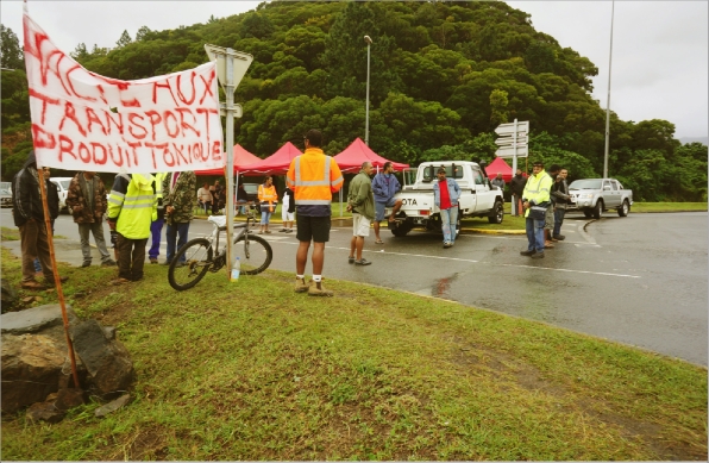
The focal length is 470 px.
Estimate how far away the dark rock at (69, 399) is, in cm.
363.9
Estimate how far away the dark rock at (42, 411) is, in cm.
352.0
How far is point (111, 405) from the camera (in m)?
3.56
